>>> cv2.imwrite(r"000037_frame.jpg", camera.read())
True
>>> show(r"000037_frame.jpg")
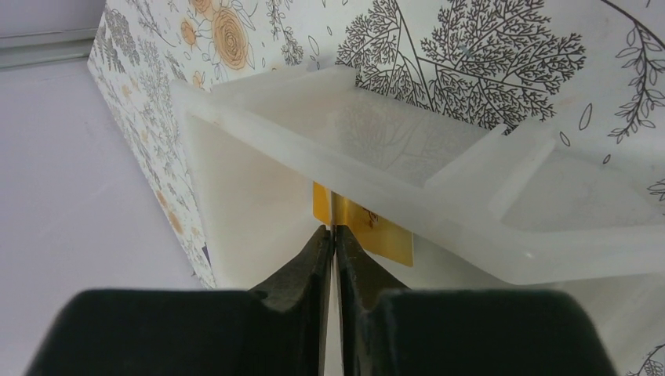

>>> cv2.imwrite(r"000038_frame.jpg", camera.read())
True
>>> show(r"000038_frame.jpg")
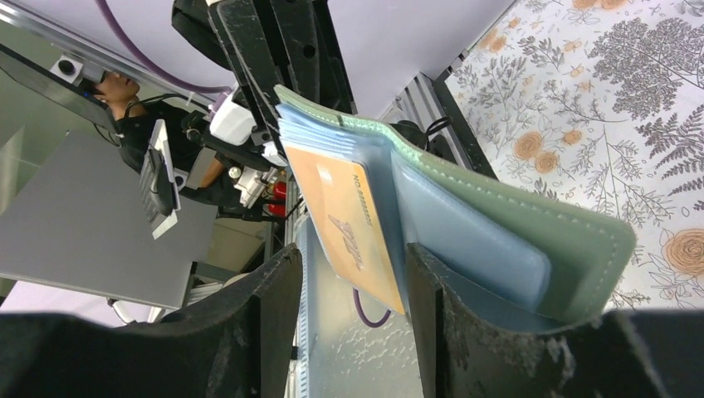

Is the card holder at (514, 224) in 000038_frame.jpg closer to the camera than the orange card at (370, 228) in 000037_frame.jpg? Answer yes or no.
yes
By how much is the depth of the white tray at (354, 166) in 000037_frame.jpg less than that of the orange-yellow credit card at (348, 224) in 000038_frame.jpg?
0.070 m
